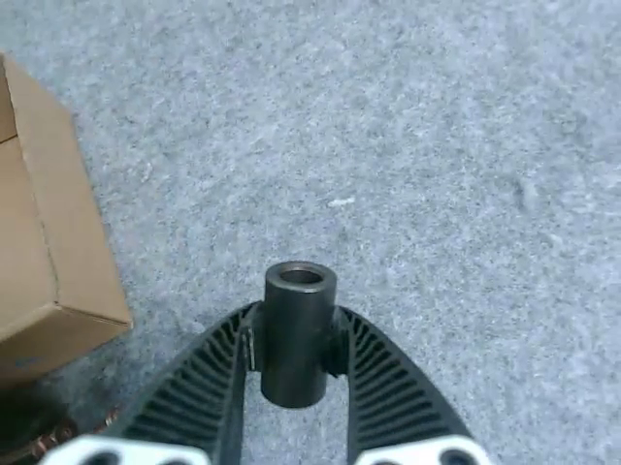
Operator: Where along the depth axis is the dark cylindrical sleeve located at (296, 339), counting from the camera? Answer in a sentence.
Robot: The camera is 117mm from the dark cylindrical sleeve located at (296, 339).
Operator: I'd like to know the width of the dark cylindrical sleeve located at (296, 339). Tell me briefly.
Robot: Just about 17mm.
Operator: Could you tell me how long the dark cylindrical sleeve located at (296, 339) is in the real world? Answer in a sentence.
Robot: I make the dark cylindrical sleeve located at (296, 339) about 41mm.
